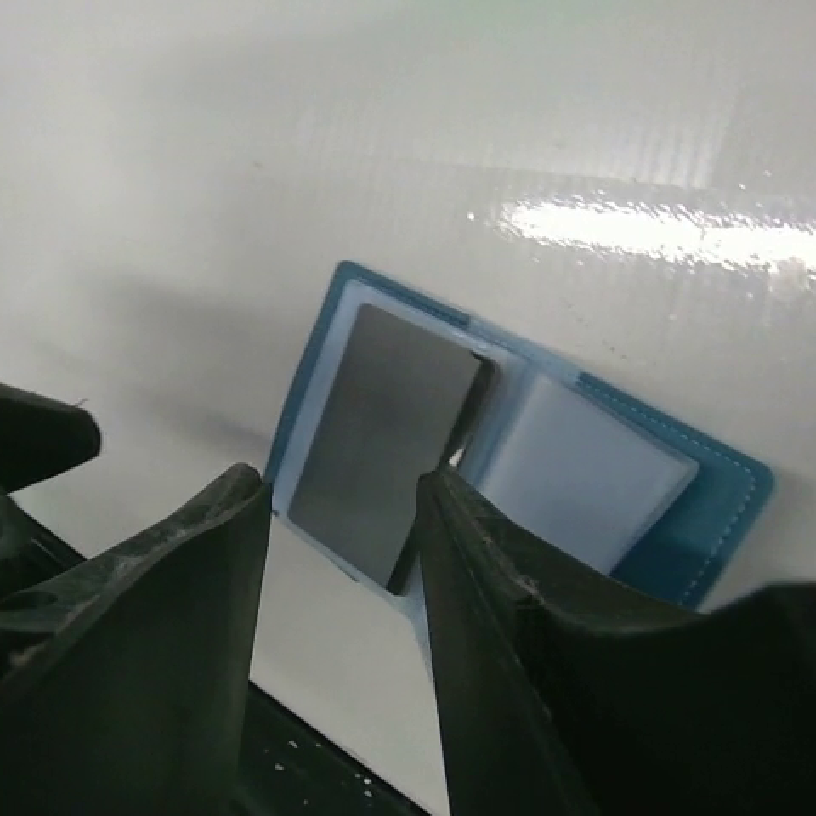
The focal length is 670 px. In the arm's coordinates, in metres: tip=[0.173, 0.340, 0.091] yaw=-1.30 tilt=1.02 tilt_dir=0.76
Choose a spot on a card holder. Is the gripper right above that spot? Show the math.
Card holder: pixel (408, 383)
Going straight down, the gripper lands at: (484, 459)
Offset right in the image ≈ -0.028 m
Offset up in the image ≈ 0.023 m
Image right, in the arm's axes = (cos(yaw), sin(yaw)) = (cos(-1.30), sin(-1.30)) = (0.267, -0.964)
Image up, in the arm's axes = (-sin(yaw), cos(yaw)) = (0.964, 0.267)
Move = offset right × image right + offset up × image up = -0.028 × (0.267, -0.964) + 0.023 × (0.964, 0.267) = (0.015, 0.033) m
New position = tip + move = (0.173, 0.340) + (0.015, 0.033) = (0.188, 0.373) m
Distance to move = √(0.015² + 0.033²) = 0.036 m
Lined up (within 0.02 m)? 0.036 ≥ 0.02, so no
